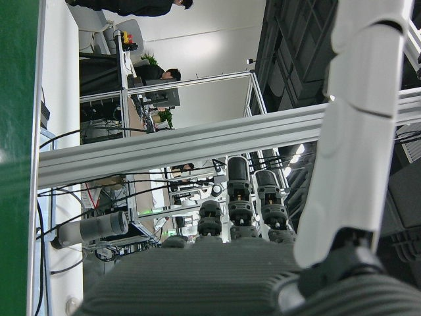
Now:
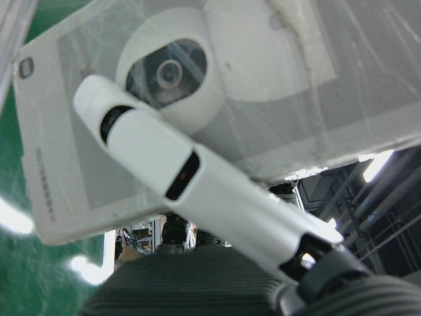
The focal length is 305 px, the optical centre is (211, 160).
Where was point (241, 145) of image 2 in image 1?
out of view
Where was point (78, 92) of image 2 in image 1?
out of view
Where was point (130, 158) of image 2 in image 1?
out of view
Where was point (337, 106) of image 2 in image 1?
out of view
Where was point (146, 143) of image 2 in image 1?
out of view
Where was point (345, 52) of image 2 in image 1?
out of view
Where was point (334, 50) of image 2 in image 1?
out of view
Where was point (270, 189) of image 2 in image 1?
out of view
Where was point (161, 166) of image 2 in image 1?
out of view
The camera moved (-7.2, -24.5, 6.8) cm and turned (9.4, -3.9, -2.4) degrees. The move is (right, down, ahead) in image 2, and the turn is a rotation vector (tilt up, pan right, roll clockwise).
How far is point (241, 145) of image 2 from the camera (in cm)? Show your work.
Match in image 1: out of view, so can't triangulate
Depth: about 16.6 cm
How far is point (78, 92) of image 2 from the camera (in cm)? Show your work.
Match in image 1: out of view, so can't triangulate
Depth: about 18.7 cm
